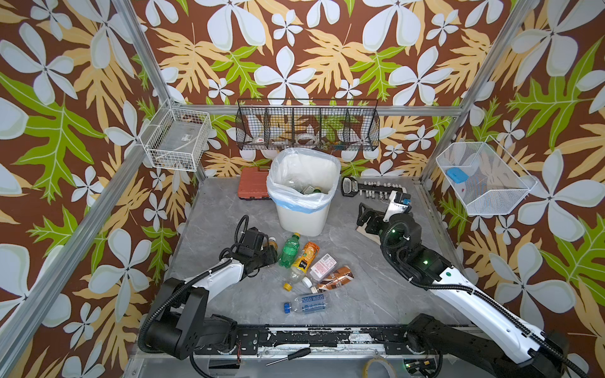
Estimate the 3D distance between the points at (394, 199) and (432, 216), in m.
0.604
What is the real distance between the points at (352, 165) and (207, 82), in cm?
74.9
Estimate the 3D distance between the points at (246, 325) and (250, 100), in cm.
84.6
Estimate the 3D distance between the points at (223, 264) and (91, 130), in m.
0.482
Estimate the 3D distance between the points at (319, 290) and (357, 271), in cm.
17.9
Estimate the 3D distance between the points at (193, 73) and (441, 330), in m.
1.147
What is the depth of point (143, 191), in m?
0.801
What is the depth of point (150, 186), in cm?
84.1
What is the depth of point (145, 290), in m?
0.815
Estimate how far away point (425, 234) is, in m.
1.024
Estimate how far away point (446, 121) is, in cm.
99.9
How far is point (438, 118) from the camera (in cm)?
99.2
